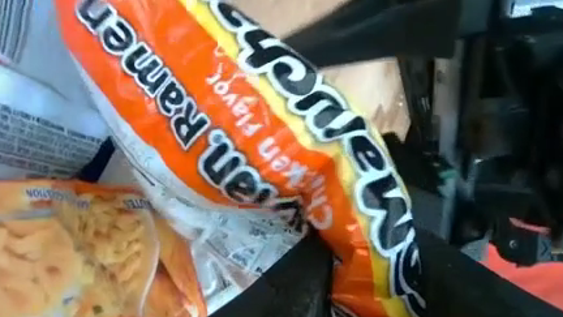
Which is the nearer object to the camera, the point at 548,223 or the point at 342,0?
the point at 548,223

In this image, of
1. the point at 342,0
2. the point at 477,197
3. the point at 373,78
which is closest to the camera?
the point at 477,197

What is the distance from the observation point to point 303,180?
0.084 metres

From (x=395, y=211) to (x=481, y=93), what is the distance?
10.6 cm

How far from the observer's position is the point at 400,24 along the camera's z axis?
146mm

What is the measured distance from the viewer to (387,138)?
0.214 meters

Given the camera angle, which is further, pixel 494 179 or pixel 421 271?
pixel 494 179

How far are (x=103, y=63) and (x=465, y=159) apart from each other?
5.86 inches

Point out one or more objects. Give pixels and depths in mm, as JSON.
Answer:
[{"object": "orange packet", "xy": [370, 252], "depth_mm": 78}]

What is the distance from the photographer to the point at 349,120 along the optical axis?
8.2 centimetres

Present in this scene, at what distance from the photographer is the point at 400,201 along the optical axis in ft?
0.263

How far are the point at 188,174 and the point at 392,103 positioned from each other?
41.0 centimetres

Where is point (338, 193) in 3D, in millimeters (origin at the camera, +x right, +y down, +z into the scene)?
(11, 7, 80)

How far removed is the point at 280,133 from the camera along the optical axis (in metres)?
0.082

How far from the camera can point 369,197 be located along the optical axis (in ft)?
0.257

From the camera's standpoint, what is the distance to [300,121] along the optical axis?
0.082m

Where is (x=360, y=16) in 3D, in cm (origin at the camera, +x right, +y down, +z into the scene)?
(3.0, -5.4, 15.8)
